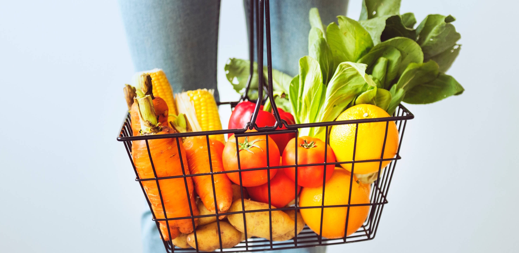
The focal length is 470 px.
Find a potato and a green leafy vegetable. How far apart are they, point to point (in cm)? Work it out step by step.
Potato: pixel (260, 220), depth: about 58.6 cm
Green leafy vegetable: pixel (342, 91), depth: about 64.8 cm
Offset across the image: about 19.8 cm
Depth offset = 64.8 - 58.6 = 6.2 cm
Distance = sqrt(offset across the image^2 + depth offset^2) = sqrt(19.8^2 + 6.2^2) = 20.7 cm
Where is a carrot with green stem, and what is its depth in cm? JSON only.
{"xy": [164, 169], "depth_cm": 55.1}
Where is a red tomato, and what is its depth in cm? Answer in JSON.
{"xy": [250, 159], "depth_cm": 55.2}
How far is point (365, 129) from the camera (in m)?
0.567
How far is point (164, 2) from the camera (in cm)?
72.8
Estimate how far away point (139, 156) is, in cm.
54.6
